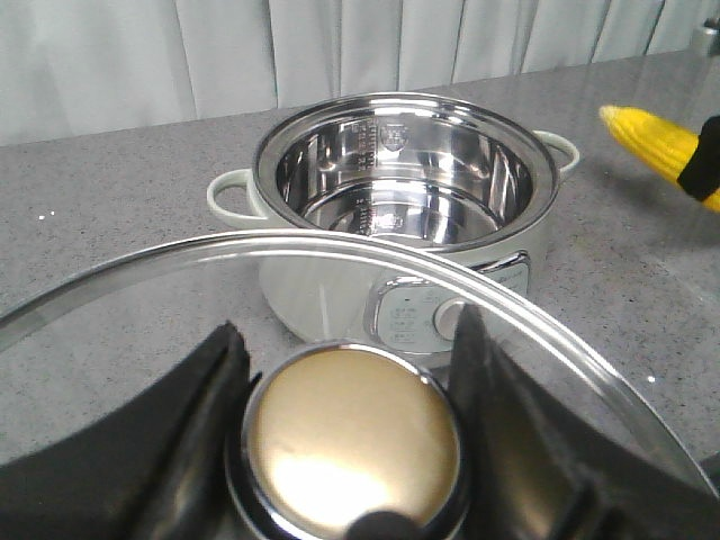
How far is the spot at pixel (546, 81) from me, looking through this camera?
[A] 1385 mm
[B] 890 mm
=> B
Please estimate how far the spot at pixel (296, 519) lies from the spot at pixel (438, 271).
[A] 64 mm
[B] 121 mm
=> B
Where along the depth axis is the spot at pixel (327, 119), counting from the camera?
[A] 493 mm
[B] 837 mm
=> A
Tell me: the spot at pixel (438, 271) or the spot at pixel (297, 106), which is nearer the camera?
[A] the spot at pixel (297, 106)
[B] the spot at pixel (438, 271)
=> B
